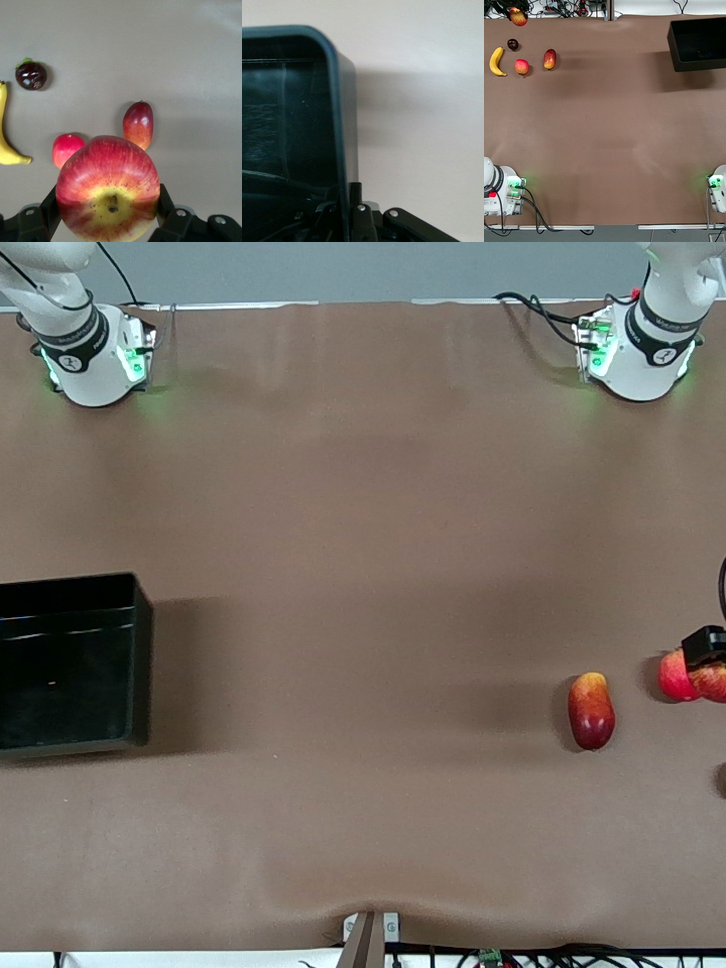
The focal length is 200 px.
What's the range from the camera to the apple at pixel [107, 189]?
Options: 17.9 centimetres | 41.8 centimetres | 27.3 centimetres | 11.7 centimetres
11.7 centimetres
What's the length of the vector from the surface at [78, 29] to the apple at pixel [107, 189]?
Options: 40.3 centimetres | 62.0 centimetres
40.3 centimetres
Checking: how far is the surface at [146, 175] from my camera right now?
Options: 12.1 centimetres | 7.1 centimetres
12.1 centimetres
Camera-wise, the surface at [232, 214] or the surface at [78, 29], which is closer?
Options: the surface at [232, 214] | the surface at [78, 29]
the surface at [78, 29]
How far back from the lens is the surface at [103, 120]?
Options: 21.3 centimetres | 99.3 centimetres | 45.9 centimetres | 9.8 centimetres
45.9 centimetres
